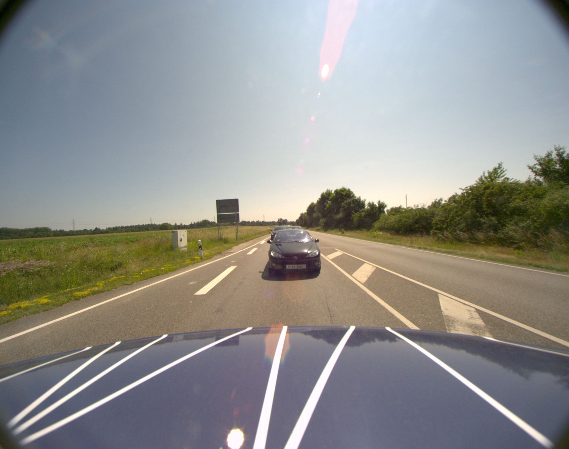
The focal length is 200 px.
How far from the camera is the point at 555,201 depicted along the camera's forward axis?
386 inches

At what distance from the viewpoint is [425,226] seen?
18944 mm

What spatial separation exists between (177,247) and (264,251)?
17.3ft

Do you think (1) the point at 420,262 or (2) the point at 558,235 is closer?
(1) the point at 420,262

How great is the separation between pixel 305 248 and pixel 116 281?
686 cm

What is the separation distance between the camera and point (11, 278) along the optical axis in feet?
21.8

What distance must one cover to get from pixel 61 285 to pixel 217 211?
1481cm

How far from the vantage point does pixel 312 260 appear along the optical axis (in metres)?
6.06

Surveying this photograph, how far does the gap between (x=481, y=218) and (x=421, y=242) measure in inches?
160

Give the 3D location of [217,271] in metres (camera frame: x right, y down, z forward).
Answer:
(-2.61, 1.70, 7.68)

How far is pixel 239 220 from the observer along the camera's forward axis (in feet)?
66.6

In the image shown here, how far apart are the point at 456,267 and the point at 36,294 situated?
13025 mm

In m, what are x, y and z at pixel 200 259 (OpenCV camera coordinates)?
(-4.42, 1.71, 10.33)

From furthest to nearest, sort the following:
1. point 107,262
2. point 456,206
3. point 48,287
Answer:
1. point 456,206
2. point 107,262
3. point 48,287

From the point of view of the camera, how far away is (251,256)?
36.0 feet

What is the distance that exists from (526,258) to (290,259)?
37.5 feet

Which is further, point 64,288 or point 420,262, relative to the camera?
point 420,262

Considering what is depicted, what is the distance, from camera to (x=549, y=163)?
1359cm

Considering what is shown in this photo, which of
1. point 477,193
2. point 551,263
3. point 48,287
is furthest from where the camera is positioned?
point 477,193

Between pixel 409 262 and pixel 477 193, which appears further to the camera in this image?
pixel 477 193

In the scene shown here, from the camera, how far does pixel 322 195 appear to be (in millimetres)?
54508

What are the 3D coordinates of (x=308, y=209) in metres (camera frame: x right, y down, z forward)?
(8.98, -6.88, 78.51)

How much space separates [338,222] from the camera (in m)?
44.8
